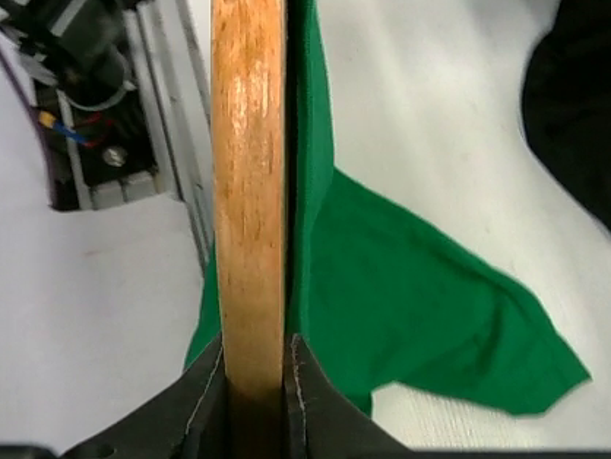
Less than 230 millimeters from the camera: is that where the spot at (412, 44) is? No
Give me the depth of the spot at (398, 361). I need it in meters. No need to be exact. 0.45 meters
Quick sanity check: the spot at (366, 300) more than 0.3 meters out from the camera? Yes
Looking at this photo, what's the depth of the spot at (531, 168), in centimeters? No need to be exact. 51 centimeters
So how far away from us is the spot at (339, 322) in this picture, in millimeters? 456 millimeters
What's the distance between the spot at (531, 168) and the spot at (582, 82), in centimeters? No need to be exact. 9 centimeters
